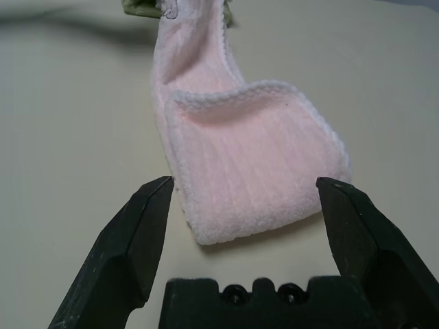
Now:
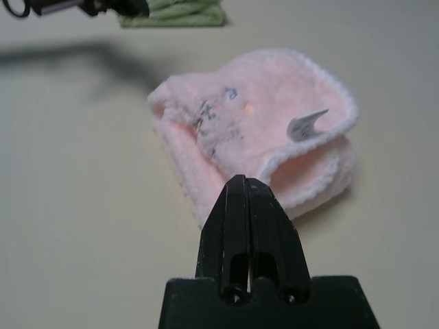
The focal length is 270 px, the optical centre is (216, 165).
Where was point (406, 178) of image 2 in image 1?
[362, 176]
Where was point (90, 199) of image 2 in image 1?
[63, 166]
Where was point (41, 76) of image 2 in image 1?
[23, 46]
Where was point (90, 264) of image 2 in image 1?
[56, 225]
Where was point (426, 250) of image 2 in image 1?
hidden
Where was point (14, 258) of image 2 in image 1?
out of view
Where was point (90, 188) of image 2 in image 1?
[63, 156]
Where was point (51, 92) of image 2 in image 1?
[32, 63]
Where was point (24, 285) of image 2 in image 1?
out of view
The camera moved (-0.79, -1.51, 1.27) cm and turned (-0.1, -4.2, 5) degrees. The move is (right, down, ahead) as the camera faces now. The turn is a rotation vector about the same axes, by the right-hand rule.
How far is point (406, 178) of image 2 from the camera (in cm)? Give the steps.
Same point in image 1: (362, 176)
Lens distortion: small
Without the rotation = (362, 176) rotated by (0.1, 4.2, -5) degrees = (389, 162)
Parallax in x = 389 - 406 = -17 px
Pixels from centre = 389 - 216 = 173 px
Depth = (focal length · move right - pixels from centre · move ahead) / parallax = (270 · (-0.79) - 173 · 1.27) / (-17) = (-213.3 - 219.71) / (-17) = -433.01 / (-17) = 25.5 cm
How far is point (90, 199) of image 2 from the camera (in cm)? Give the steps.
Same point in image 1: (63, 166)
Lens distortion: small
Without the rotation = (63, 166) rotated by (0.1, 4.2, -5) degrees = (89, 177)
Parallax in y = 177 - 199 = -22 px
Pixels from centre = 177 - 165 = 12 px
Depth = (focal length · move down - pixels from centre · move ahead) / parallax = (270 · (-1.51) - 12 · 1.27) / (-22) = (-407.7 - 15.24) / (-22) = -422.94 / (-22) = 19.2 cm
